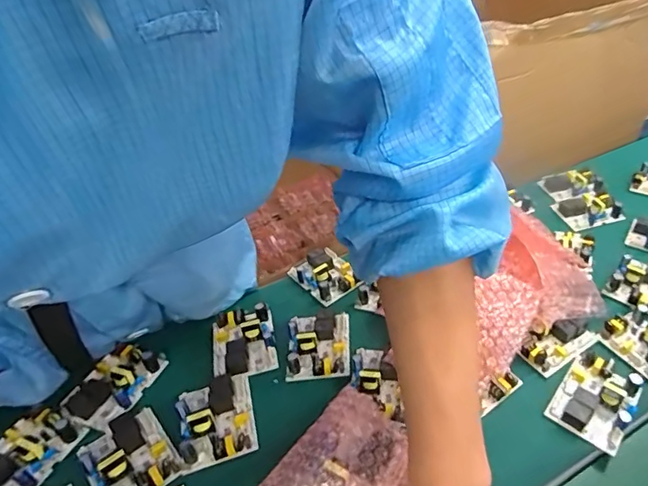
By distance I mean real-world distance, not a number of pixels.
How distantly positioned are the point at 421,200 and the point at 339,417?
19.1cm

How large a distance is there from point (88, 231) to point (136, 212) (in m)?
0.027

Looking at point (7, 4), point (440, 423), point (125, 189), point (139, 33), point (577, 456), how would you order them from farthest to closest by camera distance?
point (577, 456)
point (440, 423)
point (125, 189)
point (139, 33)
point (7, 4)

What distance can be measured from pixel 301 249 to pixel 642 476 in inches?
27.25

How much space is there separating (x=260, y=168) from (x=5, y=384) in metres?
0.305

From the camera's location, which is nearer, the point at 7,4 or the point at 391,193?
the point at 7,4

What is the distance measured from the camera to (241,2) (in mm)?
214

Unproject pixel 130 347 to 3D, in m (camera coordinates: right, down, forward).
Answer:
(-0.192, 0.106, 0.521)

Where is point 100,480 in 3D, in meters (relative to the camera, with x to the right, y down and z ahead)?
(-0.176, 0.191, 0.416)

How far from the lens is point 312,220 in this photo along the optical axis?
1.037 metres

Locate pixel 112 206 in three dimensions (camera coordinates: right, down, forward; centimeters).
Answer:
(-11.3, -2.1, 27.8)

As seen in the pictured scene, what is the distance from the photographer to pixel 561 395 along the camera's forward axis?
41.1 centimetres

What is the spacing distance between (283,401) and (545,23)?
63.6cm

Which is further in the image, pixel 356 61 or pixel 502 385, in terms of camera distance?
pixel 502 385

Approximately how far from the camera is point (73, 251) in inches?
11.58

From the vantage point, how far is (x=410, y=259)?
28.3 centimetres

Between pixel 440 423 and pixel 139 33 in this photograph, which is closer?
pixel 139 33

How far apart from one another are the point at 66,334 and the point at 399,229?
285 millimetres

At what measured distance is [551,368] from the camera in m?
0.442

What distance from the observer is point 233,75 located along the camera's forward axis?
23.3cm

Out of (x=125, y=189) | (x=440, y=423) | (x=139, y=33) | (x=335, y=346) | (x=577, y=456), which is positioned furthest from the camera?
(x=335, y=346)

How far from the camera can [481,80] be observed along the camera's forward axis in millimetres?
287

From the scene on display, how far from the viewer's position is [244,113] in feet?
0.810
